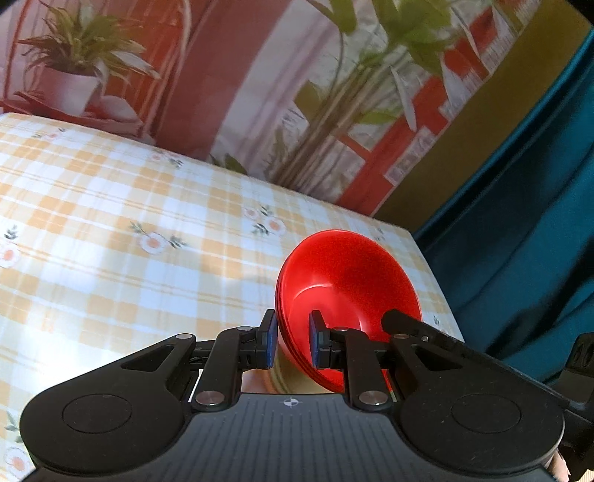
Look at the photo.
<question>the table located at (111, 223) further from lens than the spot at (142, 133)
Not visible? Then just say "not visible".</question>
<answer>no</answer>
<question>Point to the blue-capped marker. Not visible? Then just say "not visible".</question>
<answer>not visible</answer>
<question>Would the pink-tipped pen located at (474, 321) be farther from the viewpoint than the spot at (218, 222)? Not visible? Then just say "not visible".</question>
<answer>not visible</answer>
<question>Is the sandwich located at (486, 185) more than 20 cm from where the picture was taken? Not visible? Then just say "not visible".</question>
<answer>not visible</answer>
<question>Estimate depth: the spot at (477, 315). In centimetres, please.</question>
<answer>about 45.5 cm</answer>
